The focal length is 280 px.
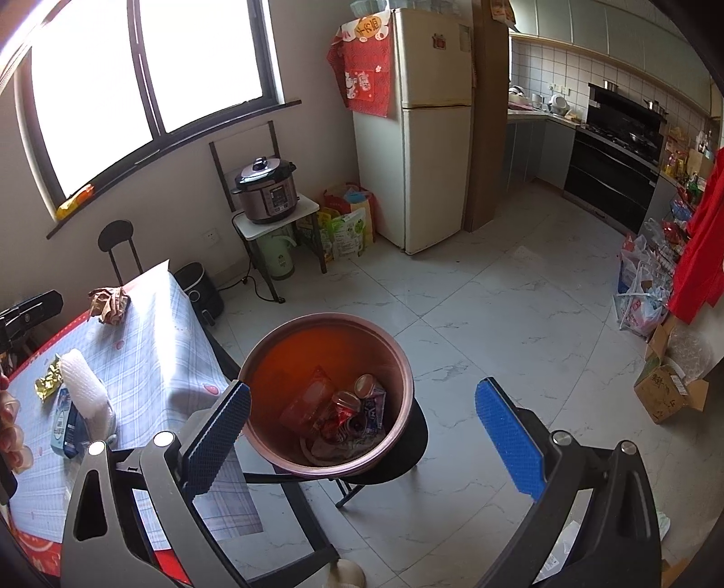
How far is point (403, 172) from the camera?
4.196 ft

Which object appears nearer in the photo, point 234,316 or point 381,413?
point 381,413

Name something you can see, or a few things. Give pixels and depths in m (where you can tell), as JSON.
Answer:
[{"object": "copper-red trash bin", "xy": [272, 358], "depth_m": 0.446}, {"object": "crumpled brown paper", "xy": [109, 305]}, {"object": "white foam roll", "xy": [84, 391]}, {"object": "gold wrapper", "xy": [49, 385]}, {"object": "blue packet", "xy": [64, 425]}, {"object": "crushed red can", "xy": [344, 407], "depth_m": 0.465}]

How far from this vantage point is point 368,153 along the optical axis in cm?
142.1

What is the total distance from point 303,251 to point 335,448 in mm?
1457

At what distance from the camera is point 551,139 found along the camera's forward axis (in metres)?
1.891

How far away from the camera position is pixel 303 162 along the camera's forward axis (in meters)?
1.509

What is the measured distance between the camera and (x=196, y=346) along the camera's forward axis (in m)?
0.438

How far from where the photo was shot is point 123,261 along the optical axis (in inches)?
43.86

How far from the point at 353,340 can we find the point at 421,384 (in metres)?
0.737

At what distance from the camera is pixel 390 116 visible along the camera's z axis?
1114 millimetres

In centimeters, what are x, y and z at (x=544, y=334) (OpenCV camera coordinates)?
(92.9, 16.7, 118.0)

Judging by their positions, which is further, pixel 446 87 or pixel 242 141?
pixel 242 141

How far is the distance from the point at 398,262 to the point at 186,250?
126.6 centimetres

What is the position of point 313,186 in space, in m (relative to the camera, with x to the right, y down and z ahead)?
(-0.295, -0.730, 1.652)

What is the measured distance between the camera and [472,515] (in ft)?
2.313

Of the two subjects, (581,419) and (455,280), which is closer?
(581,419)

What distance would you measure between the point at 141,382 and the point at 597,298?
208.7 cm
